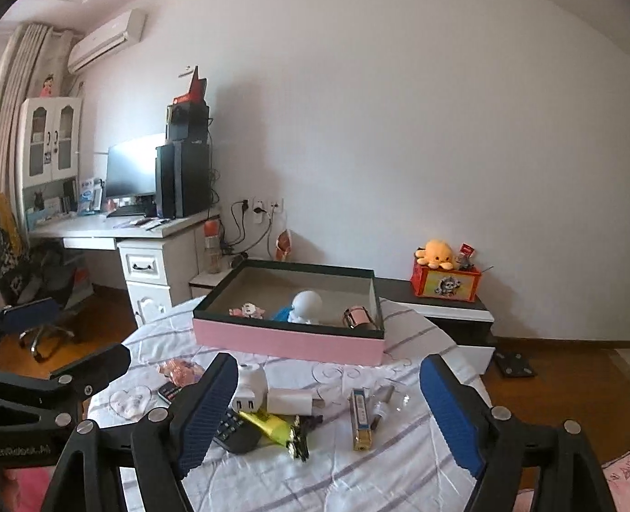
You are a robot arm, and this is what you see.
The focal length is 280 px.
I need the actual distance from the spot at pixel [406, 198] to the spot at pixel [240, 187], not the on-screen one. 0.88 m
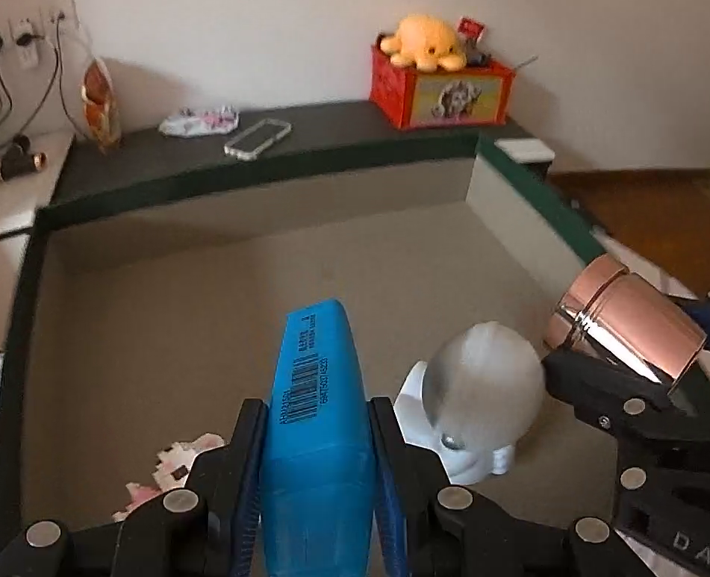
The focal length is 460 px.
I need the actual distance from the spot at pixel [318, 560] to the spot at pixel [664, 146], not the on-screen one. 2.35 m
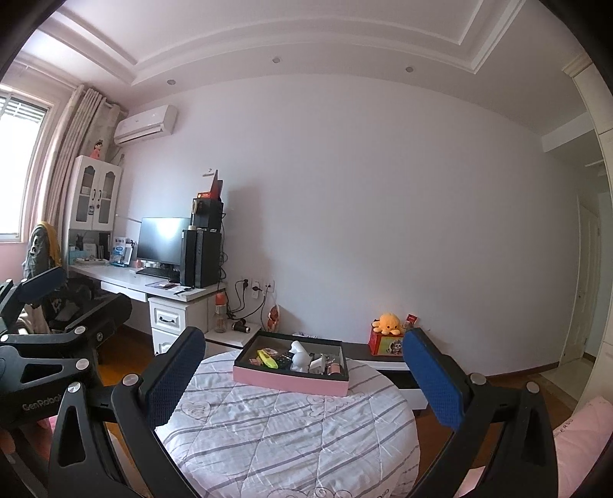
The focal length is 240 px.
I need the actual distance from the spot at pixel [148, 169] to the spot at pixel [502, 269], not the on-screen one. 3.32 m
